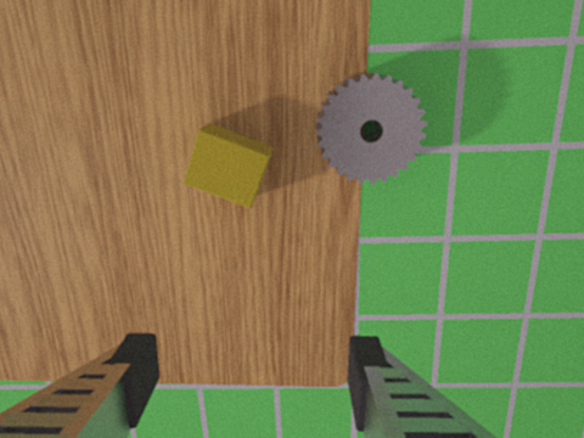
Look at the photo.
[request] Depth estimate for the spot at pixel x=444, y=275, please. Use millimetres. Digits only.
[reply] 232
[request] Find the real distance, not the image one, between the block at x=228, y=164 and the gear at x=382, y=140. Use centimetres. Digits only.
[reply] 6.8
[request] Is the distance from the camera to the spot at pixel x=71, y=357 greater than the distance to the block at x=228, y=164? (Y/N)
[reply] Y
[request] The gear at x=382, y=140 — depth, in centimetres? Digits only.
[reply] 18.5
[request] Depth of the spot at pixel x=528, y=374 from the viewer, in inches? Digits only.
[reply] 9.9
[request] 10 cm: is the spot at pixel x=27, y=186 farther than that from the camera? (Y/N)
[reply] Y
